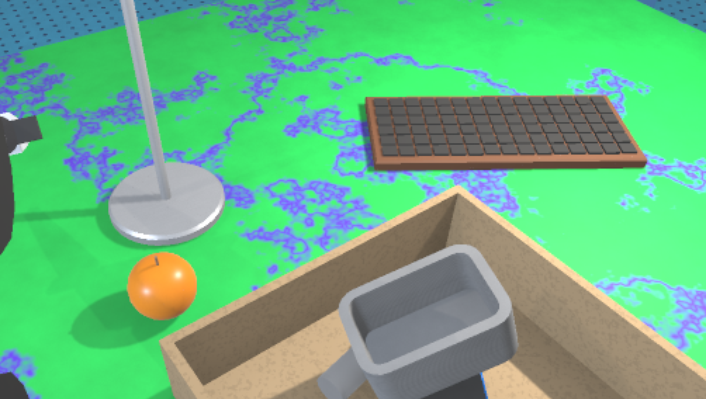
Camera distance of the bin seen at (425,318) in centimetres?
Approximately 50.8 cm.
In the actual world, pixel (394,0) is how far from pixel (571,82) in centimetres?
They're about 31.5 cm apart.
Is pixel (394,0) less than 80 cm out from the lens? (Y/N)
N
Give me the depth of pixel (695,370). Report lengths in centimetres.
Estimated at 46.0 cm.
